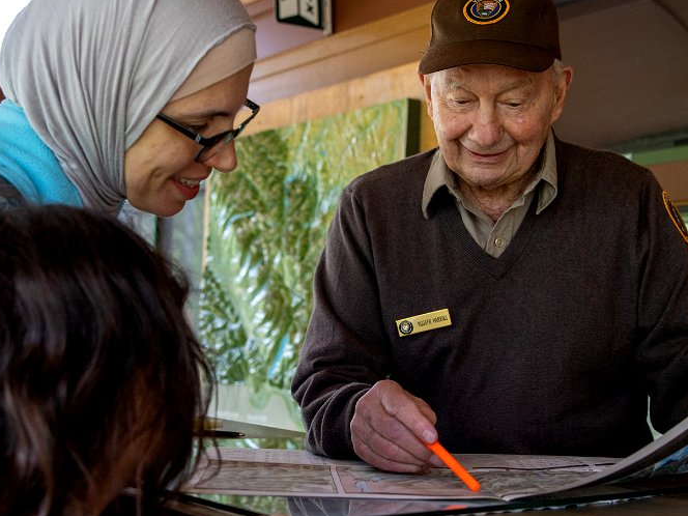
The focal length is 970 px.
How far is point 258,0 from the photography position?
486cm

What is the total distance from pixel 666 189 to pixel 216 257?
257cm

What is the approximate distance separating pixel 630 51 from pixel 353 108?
4.02 ft

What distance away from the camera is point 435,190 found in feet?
6.42

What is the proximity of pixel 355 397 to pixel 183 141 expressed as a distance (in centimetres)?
51

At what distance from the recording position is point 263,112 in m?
4.72

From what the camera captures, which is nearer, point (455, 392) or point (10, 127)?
point (10, 127)

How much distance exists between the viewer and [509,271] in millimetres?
1888

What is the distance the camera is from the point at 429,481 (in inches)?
52.3

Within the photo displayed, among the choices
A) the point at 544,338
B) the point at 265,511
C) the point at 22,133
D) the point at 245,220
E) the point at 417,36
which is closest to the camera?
the point at 265,511

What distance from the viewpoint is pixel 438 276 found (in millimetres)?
1904

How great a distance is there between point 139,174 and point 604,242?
3.12ft

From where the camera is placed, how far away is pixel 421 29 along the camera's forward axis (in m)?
3.88

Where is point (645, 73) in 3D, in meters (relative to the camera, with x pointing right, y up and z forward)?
(0.98, 0.60, 3.19)

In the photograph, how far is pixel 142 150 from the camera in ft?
4.39

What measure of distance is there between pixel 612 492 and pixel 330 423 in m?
0.49

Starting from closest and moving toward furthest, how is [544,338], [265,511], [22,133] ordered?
[265,511] < [22,133] < [544,338]

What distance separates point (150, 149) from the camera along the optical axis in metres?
1.34

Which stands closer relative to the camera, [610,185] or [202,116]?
[202,116]

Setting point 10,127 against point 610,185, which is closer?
point 10,127

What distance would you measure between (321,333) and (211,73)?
26.8 inches

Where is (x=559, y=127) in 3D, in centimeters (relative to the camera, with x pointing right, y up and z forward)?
(77, 46, 348)

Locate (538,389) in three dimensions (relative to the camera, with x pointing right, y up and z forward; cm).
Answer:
(36, -24, 182)
